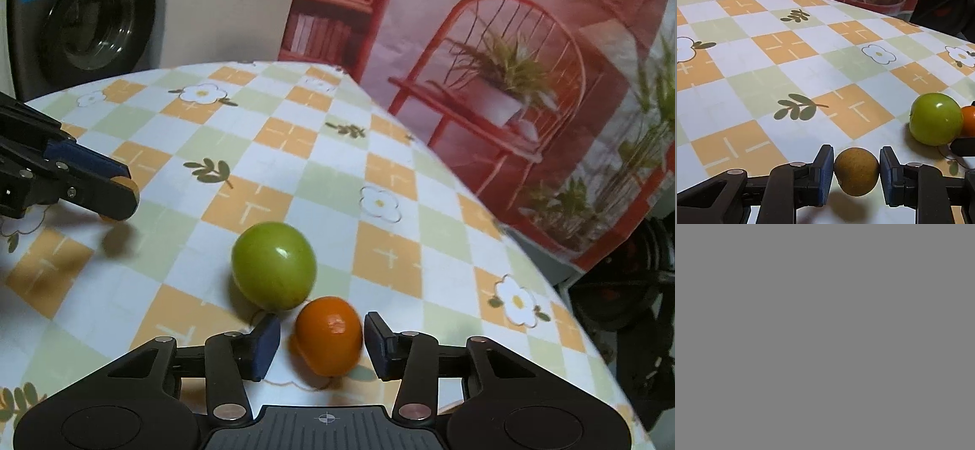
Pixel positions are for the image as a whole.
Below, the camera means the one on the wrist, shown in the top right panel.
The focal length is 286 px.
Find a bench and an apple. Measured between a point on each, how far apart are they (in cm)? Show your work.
Bench: pixel (716, 71), depth ~ 23.6 cm
Apple: pixel (935, 119), depth ~ 21.7 cm
Difference across the image ~ 19.3 cm
Depth difference = 23.6 - 21.7 = 1.9 cm
Straight-line distance = sqrt(difference across the image**2 + depth difference**2) = sqrt(19.3**2 + 1.9**2) = 19.4 cm
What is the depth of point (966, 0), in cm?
123.7
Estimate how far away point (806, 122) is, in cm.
22.3
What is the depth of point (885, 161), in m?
0.131
